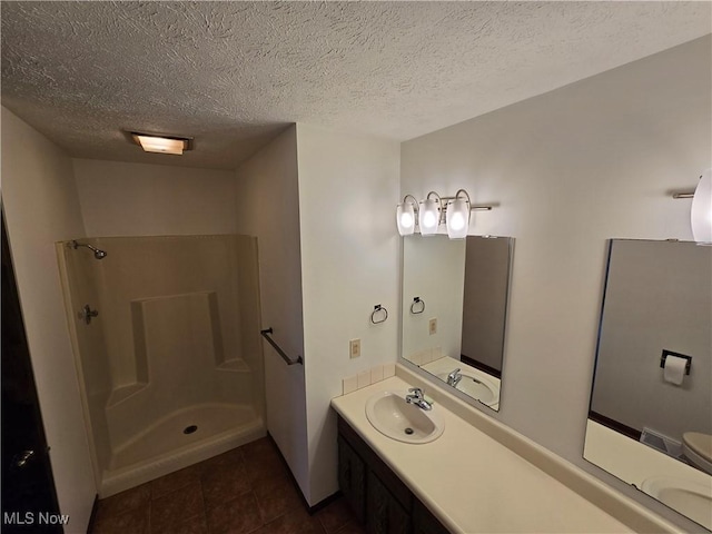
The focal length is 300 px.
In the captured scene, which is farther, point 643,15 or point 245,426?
point 245,426

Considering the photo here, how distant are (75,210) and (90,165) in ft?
1.27

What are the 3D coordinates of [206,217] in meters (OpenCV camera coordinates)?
(-1.37, -0.45, 2.75)

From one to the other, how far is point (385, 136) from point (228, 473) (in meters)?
2.62

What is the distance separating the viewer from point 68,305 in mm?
1742

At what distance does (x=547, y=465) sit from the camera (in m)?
1.26

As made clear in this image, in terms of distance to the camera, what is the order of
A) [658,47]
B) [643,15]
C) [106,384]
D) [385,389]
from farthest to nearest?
1. [106,384]
2. [385,389]
3. [658,47]
4. [643,15]

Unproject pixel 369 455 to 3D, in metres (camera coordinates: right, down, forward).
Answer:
(0.07, 1.00, 1.59)

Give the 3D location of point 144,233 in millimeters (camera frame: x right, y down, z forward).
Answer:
(-1794, -287, 2543)

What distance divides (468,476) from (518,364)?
1.73ft

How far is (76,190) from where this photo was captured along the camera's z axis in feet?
7.25

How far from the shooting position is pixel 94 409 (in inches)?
81.0

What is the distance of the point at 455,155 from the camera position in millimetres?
1596

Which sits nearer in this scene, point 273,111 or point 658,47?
point 658,47

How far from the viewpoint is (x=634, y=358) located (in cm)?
105

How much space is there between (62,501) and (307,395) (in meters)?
1.22

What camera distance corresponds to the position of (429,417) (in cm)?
163

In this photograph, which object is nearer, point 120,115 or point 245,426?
point 120,115

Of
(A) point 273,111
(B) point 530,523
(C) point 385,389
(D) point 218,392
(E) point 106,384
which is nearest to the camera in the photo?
(B) point 530,523

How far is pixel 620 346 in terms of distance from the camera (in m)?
1.07

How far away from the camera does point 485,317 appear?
1.55 m

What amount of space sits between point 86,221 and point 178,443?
1914mm

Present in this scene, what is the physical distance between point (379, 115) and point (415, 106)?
0.18 m
